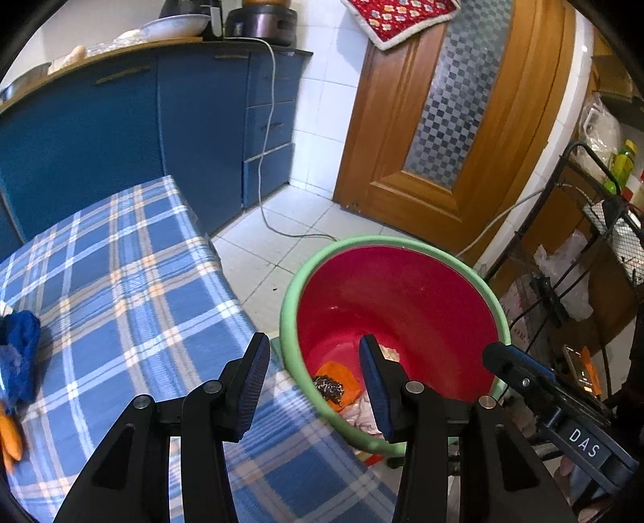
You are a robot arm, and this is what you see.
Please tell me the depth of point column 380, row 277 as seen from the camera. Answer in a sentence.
The distance between the lens and point column 380, row 277 is 0.338 metres.
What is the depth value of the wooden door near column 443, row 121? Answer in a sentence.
Relative to the camera, the wooden door near column 443, row 121 sits at a depth of 0.794 metres.
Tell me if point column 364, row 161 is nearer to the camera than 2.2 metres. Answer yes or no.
Yes.
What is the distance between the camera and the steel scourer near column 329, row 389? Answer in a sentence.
The photo places the steel scourer near column 329, row 389 at a depth of 0.364 metres.
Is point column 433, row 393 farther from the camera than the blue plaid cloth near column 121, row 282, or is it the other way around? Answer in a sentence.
Given point column 433, row 393 and the blue plaid cloth near column 121, row 282, the farther one from the lens is the blue plaid cloth near column 121, row 282.
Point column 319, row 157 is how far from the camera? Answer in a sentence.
Point column 319, row 157 lies at roughly 1.209 metres from the camera.
